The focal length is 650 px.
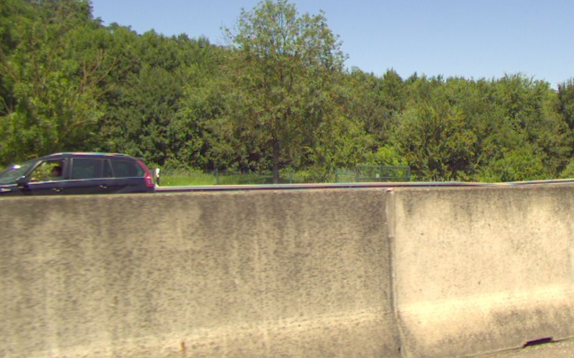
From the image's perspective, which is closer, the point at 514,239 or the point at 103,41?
the point at 514,239

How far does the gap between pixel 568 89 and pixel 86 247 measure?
6028cm

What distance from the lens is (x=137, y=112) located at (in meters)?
69.0

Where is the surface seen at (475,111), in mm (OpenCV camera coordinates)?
(16414, -5649, 55075)

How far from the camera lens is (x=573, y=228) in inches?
206

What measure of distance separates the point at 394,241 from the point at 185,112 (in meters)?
63.7

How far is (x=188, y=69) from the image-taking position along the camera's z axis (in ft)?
240

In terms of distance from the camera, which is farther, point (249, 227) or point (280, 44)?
point (280, 44)

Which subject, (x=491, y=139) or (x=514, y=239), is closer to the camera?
(x=514, y=239)

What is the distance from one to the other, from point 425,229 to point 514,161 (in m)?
34.4

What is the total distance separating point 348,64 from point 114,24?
1739 inches

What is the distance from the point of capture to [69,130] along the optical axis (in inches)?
1184

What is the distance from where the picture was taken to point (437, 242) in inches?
184

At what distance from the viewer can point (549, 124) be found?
5642 centimetres

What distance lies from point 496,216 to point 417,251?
81cm

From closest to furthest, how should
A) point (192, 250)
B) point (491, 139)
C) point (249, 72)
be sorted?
point (192, 250) < point (249, 72) < point (491, 139)

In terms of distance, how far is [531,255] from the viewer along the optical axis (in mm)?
5025

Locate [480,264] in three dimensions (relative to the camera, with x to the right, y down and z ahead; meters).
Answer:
(1.45, 0.62, 4.80)

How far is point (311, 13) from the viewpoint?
43.4 metres

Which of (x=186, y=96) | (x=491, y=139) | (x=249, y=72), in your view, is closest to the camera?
(x=249, y=72)

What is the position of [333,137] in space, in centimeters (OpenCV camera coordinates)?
(399, -336, 5555)

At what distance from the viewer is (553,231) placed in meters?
5.15

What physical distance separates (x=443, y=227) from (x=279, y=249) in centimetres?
127
